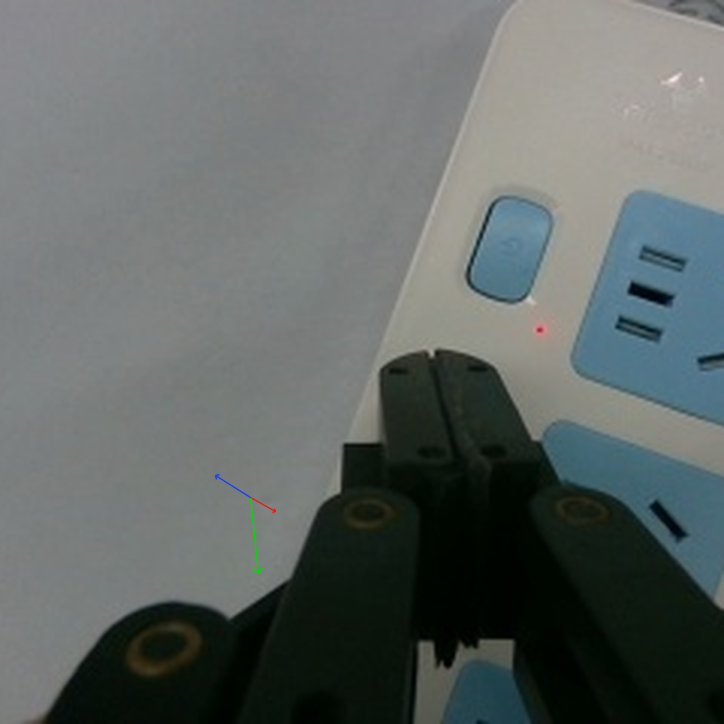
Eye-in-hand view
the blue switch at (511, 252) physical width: 1.2 cm
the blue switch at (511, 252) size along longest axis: 1.8 cm
